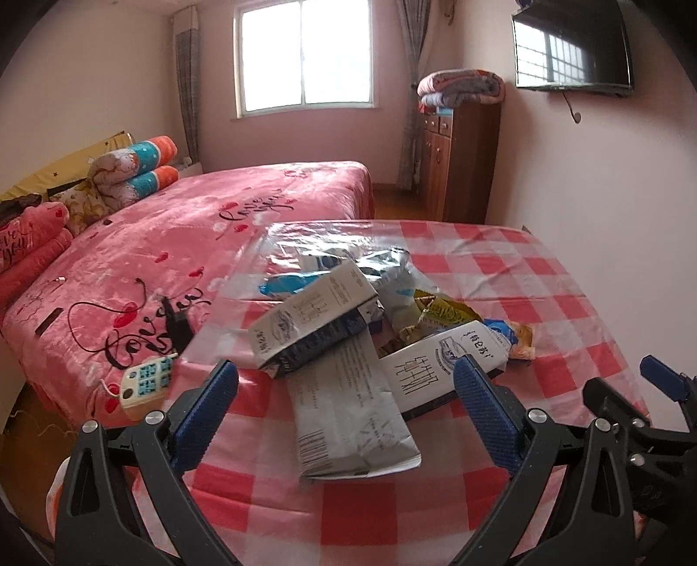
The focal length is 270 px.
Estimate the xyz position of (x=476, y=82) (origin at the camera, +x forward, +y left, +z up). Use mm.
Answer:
(1045, -713, 1111)

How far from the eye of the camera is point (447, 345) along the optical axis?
20.7cm

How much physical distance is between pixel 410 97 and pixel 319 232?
233.0 cm

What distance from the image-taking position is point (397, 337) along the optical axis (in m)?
0.265

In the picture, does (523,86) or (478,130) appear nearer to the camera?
(523,86)

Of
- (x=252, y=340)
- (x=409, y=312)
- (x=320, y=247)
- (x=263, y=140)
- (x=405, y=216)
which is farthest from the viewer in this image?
(x=263, y=140)

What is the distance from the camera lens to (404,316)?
284 millimetres

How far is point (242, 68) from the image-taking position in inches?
78.86

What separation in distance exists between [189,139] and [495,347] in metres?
3.231

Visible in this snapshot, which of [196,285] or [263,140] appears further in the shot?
[263,140]

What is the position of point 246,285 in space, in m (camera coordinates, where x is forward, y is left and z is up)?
(0.372, 0.148, -0.003)

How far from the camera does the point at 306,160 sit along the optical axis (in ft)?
8.279

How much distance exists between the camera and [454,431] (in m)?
0.194

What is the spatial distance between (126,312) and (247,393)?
495mm

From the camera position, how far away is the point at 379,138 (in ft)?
7.702

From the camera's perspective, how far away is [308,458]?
16.3cm

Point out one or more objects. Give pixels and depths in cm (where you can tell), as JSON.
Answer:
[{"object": "pink bed cover", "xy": [209, 226], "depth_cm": 81.4}, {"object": "milk cartons", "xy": [441, 371], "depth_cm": 19.2}, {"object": "pink pillow", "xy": [25, 235]}]

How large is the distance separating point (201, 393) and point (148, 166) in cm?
209.1
